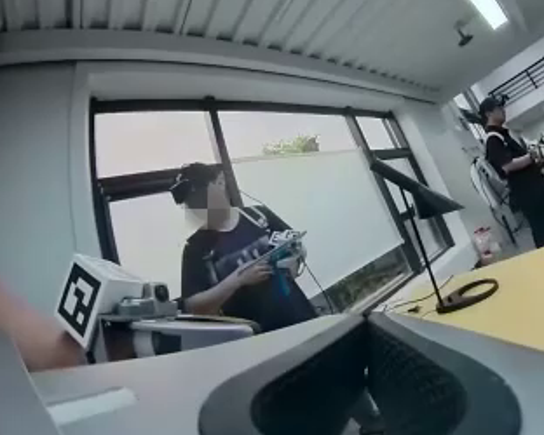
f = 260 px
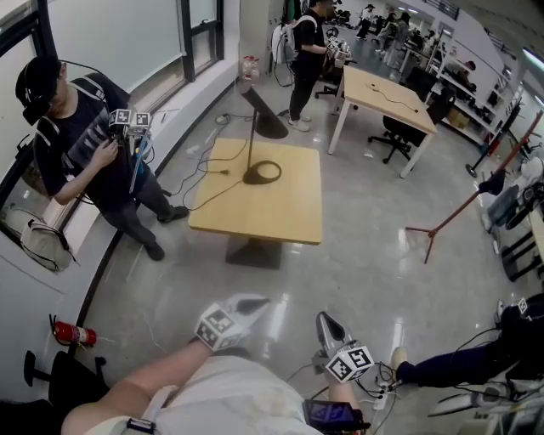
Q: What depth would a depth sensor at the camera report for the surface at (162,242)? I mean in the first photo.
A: About 6.0 ft from the camera.
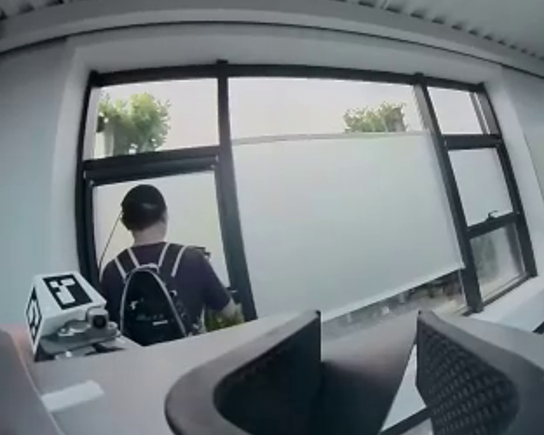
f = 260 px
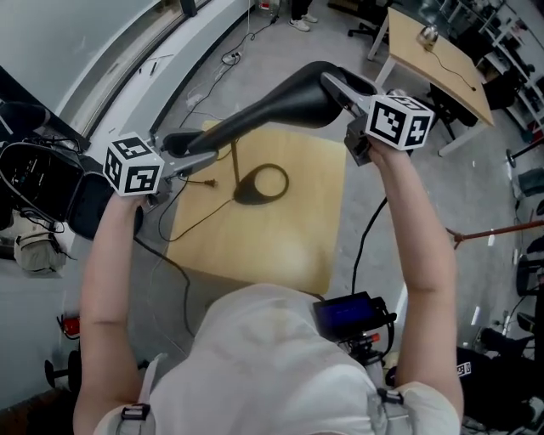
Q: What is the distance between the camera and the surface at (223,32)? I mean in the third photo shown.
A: Looks like 4.9 ft.
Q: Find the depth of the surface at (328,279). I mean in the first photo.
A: It's about 7.3 ft away.
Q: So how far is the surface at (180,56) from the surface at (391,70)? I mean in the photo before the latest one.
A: 5.5 ft
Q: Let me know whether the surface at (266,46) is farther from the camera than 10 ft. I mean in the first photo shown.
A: No.
